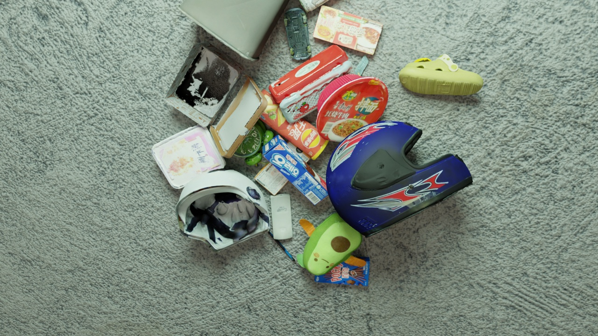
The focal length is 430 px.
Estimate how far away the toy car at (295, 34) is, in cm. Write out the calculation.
Edge pixels: (293, 8), (301, 60)
True size ≈ 12.8 cm
Size in pixels = √((301 - 293)² + (60 - 8)²) = 53 px
Distance = focal length · true size / size in pixels = 430 · 12.8 / 53 = 103.8 cm
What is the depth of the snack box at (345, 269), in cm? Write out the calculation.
Edge pixels: (315, 276), (368, 279)
True size ≈ 15.7 cm
Size in pixels = √((368 - 315)² + (279 - 276)²) = 53 px
Distance = focal length · true size / size in pixels = 430 · 15.7 / 53 = 127.4 cm
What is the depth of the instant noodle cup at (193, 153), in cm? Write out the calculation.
Edge pixels: (160, 169), (214, 142)
True size ≈ 16.4 cm
Size in pixels = √((214 - 160)² + (169 - 142)²) = 60 px
Distance = focal length · true size / size in pixels = 430 · 16.4 / 60 = 117.5 cm
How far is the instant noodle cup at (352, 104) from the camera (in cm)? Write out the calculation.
Edge pixels: (317, 106), (386, 106)
True size ≈ 16.4 cm
Size in pixels = 386 - 317 = 69 px
Distance = focal length · true size / size in pixels = 430 · 16.4 / 69 = 102.2 cm
